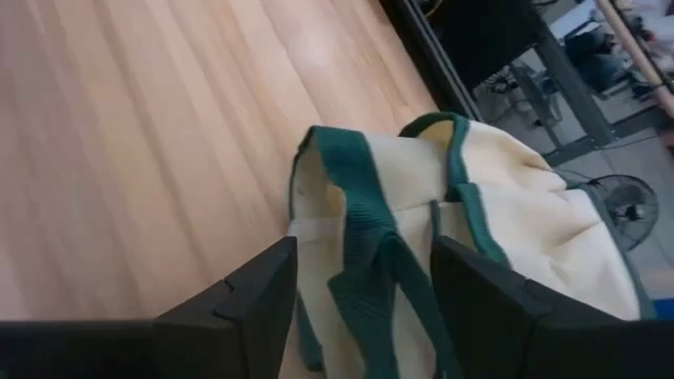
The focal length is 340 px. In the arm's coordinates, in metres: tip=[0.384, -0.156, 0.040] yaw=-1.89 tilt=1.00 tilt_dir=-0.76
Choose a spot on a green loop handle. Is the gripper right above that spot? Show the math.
Green loop handle: at (362, 242)
Going straight down, the gripper lands at: (348, 258)
Offset right in the picture: about 0.003 m
Offset up in the picture: about 0.005 m
Picture right, in the arm's axes = (cos(yaw), sin(yaw)) = (cos(-1.89), sin(-1.89)) = (-0.314, -0.949)
Picture up, in the arm's axes = (-sin(yaw), cos(yaw)) = (0.949, -0.314)
Move = offset right * picture right + offset up * picture up = 0.003 * (-0.314, -0.949) + 0.005 * (0.949, -0.314) = (0.004, -0.004) m
Target = tip + move = (0.384, -0.156) + (0.004, -0.004) = (0.388, -0.160) m
Distance to move = sqrt(0.004^2 + (-0.004)^2) = 0.006 m
Lined up (within 0.02 m)? 0.006 < 0.02, so yes
